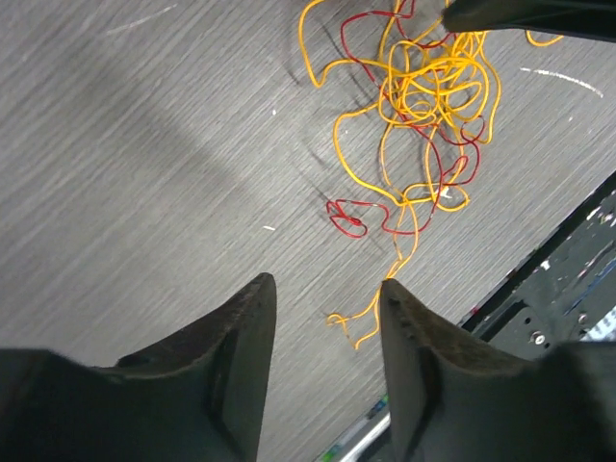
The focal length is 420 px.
- The spot at pixel [565, 159]: more than 30 inches from the lens or not? (Y/N)
- N
- Check whether the distance from the camera to the spot at pixel [243, 41] is below 4 inches. (Y/N)
- N
- Give me the depth of the spot at pixel [369, 133]. A rough figure will do.
- Roughly 10 inches from the viewpoint.
- Could you estimate how far the spot at pixel [78, 71] is from the camera? A rough figure will do.
- It's about 8 inches away.
- distance camera the spot at pixel [332, 414]
A rough figure will do.
- It's roughly 13 inches from the lens.
